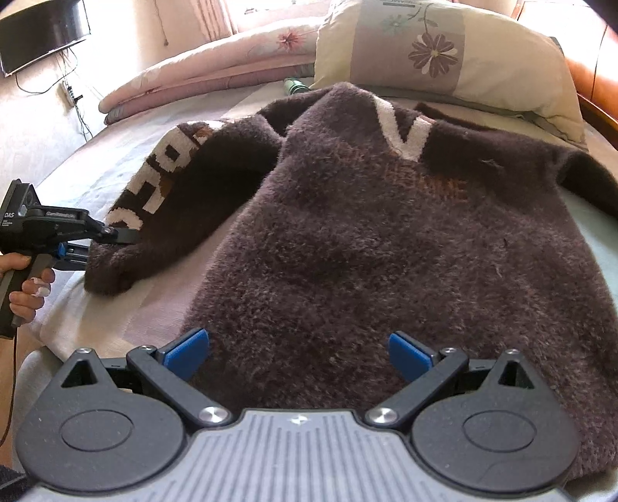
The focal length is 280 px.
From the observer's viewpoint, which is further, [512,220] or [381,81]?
[381,81]

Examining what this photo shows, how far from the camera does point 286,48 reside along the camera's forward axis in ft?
2.215

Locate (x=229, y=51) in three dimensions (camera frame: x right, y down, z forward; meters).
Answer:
(-0.231, -0.689, 0.733)

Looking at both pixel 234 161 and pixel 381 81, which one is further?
pixel 381 81

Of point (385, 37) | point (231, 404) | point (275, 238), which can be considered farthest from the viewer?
point (385, 37)

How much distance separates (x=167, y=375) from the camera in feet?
0.231

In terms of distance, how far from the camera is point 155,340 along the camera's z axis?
0.218m

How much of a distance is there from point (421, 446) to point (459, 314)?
16.7cm

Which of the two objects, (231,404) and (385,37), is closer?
(231,404)

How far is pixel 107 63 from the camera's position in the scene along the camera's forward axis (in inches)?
59.03

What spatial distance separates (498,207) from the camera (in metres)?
0.245

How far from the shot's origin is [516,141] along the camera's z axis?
271 millimetres

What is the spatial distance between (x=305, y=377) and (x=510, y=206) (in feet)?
0.866

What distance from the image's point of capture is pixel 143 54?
1826 mm

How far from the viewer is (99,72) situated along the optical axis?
146.3 centimetres

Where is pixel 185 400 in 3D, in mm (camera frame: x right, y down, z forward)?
(-28, 33, 61)

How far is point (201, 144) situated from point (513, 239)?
12.98 inches

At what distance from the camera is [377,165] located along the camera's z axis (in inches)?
10.88

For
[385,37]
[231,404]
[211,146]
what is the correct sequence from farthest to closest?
1. [385,37]
2. [211,146]
3. [231,404]

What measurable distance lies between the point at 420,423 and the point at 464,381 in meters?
0.037

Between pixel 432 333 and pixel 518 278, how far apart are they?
0.098 metres

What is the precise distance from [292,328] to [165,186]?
8.68 inches

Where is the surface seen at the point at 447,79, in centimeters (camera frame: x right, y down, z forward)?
(30.7, -38.9, 46.4)
